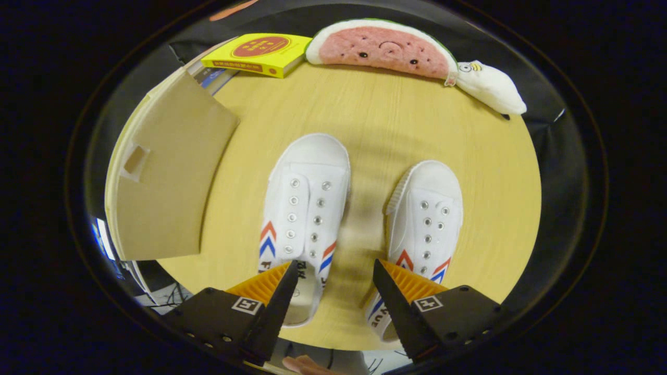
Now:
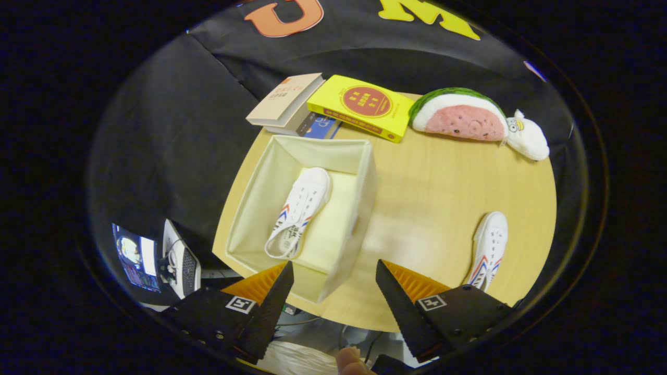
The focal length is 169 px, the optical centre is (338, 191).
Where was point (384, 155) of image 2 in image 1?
[259, 94]
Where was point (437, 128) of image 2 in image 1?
[333, 53]
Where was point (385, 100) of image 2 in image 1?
[282, 42]
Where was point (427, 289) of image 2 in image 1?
on the gripper
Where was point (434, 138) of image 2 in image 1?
[336, 70]
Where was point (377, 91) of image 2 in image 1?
[278, 38]
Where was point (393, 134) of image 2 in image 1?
[274, 67]
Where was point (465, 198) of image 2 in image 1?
[367, 139]
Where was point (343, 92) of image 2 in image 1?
[240, 45]
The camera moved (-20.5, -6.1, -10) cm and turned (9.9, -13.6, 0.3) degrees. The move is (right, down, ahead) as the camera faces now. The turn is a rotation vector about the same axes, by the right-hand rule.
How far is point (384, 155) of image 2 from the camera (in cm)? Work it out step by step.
Match in image 1: (259, 94)
Lens distortion: too large to triangulate
Depth ≈ 40.5 cm
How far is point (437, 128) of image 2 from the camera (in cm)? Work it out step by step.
Match in image 1: (333, 53)
Lens distortion: too large to triangulate
Depth ≈ 33.9 cm
